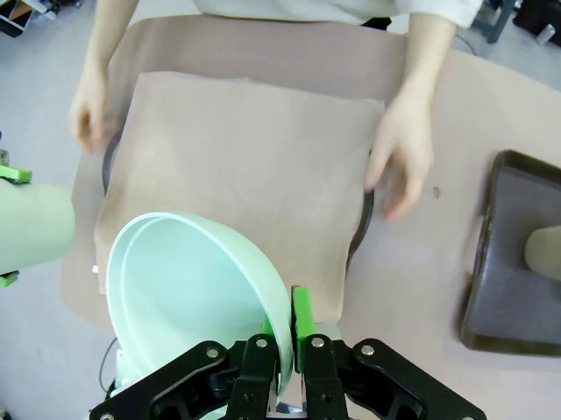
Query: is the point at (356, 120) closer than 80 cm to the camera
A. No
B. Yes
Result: B
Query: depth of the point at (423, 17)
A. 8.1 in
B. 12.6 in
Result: B
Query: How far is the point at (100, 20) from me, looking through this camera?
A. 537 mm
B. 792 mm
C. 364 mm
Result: C
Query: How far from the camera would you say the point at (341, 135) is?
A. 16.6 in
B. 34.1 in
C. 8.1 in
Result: A
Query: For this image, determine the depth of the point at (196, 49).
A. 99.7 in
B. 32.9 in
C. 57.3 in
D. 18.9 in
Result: D
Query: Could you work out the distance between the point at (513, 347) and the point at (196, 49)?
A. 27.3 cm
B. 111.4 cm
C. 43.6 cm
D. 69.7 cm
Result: D
